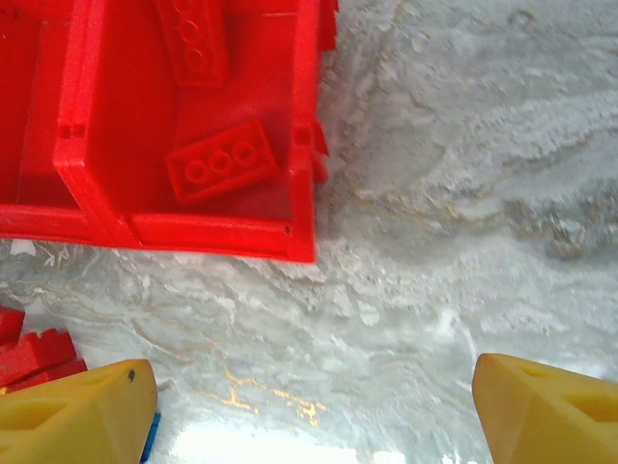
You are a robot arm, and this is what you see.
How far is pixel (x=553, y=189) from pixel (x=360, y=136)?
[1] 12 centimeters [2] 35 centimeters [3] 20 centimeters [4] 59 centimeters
[1]
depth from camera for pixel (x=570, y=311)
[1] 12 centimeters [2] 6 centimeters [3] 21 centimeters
[3]
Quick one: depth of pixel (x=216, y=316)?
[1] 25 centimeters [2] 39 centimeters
[1]
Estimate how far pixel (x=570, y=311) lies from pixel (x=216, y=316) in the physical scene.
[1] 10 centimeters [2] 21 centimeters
[2]
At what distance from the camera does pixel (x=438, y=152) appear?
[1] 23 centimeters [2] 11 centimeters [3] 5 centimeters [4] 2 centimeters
[1]
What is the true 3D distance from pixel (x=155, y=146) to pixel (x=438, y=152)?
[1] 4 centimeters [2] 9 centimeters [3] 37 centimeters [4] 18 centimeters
[4]
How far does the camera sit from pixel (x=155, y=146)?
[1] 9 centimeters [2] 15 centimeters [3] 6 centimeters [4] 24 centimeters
[4]
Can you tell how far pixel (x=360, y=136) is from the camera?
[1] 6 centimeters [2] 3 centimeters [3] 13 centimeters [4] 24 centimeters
[4]
